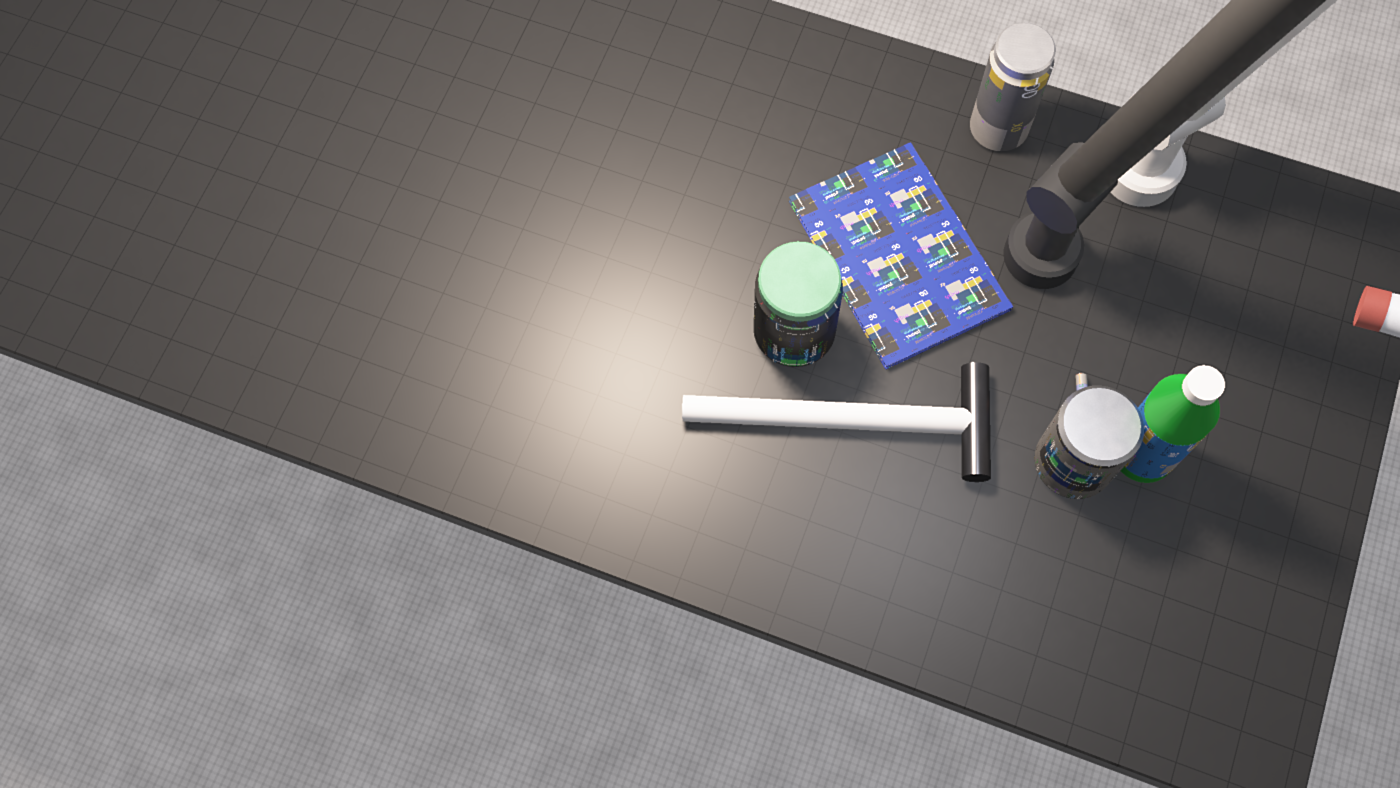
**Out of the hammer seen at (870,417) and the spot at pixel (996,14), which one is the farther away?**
Between the hammer seen at (870,417) and the spot at pixel (996,14), the greater distance from the camera belongs to the spot at pixel (996,14).

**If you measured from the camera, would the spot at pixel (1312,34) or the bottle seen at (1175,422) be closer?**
Checking the spot at pixel (1312,34) against the bottle seen at (1175,422), the one with less depth is the bottle seen at (1175,422).

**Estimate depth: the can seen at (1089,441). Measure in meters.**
The distance from the camera to the can seen at (1089,441) is 1.21 meters.

